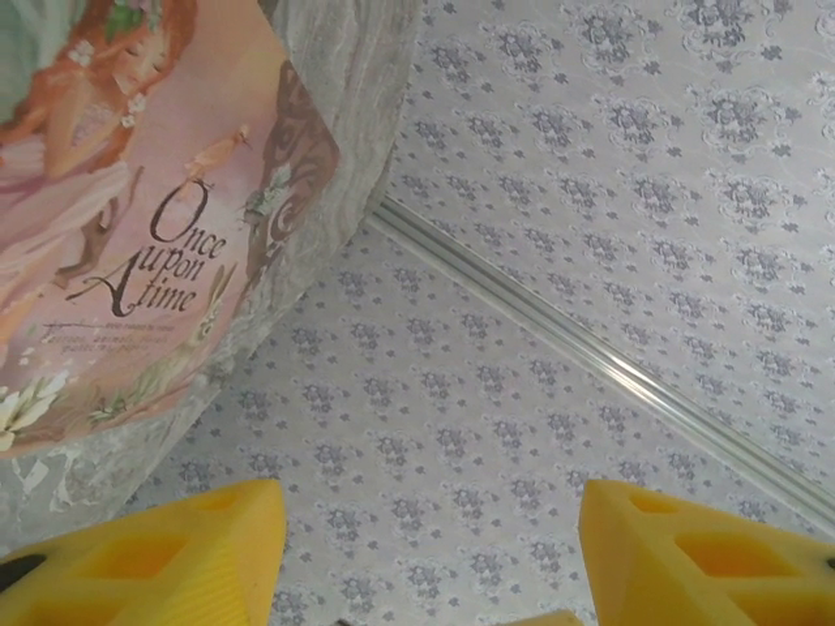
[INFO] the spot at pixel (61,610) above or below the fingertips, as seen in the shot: below
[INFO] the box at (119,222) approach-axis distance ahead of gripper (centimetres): 8.7
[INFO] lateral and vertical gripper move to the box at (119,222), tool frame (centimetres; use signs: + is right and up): (-9.7, 2.7)
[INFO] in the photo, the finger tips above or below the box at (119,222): below
